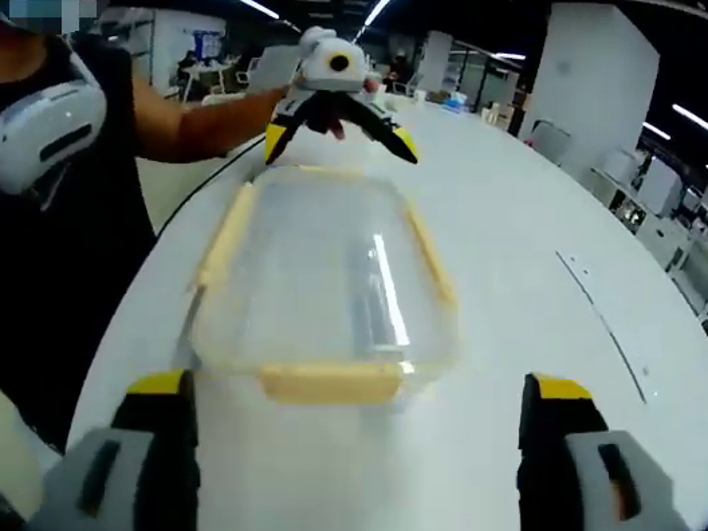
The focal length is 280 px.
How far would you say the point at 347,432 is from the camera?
0.163 meters

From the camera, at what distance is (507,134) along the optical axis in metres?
1.301

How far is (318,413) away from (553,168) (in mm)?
1251

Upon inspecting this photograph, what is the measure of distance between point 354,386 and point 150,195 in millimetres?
2191

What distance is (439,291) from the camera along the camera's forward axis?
0.555 feet

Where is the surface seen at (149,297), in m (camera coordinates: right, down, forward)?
(-0.190, 0.031, 0.212)

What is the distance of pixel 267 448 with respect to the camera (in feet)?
0.476

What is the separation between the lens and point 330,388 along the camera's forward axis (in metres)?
0.121

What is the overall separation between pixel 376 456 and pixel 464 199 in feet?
1.408

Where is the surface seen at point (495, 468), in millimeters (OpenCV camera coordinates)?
(100, 146, 144)

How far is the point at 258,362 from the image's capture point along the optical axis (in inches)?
4.61

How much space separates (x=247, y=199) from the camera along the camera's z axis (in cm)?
20.5

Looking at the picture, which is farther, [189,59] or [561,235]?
[189,59]

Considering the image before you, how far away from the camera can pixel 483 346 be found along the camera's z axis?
23.0cm

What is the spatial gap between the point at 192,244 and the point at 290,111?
0.183m

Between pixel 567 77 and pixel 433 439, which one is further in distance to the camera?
pixel 567 77

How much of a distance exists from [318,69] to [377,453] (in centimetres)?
37.6

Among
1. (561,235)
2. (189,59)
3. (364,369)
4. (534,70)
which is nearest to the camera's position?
(364,369)

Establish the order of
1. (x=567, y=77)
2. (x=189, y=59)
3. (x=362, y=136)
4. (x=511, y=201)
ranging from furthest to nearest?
(x=189, y=59), (x=567, y=77), (x=362, y=136), (x=511, y=201)

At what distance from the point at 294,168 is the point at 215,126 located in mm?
232

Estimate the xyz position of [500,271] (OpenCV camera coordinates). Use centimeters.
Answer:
(18.2, 0.9, 31.8)

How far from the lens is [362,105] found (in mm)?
308

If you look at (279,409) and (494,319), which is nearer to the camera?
(279,409)
